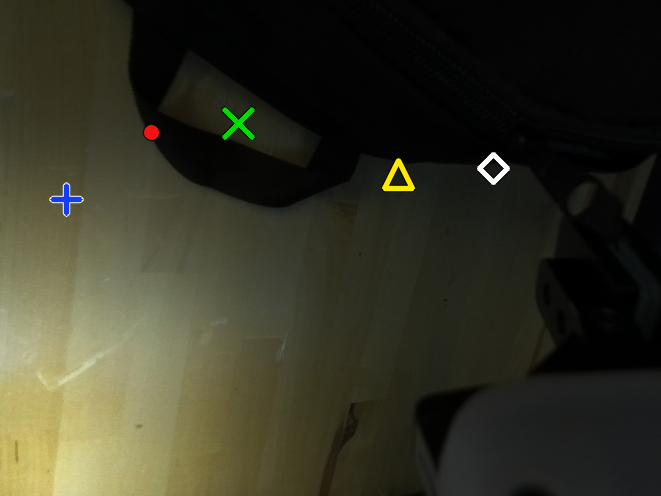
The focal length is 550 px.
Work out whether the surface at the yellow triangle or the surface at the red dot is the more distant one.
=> The surface at the yellow triangle.
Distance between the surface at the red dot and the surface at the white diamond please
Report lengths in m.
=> About 0.212 metres.
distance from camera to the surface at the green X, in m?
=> About 0.271 metres.
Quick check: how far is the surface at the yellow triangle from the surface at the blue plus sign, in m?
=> About 0.172 metres.
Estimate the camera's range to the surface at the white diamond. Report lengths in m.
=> About 0.352 metres.
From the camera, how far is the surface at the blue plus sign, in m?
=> About 0.250 metres.
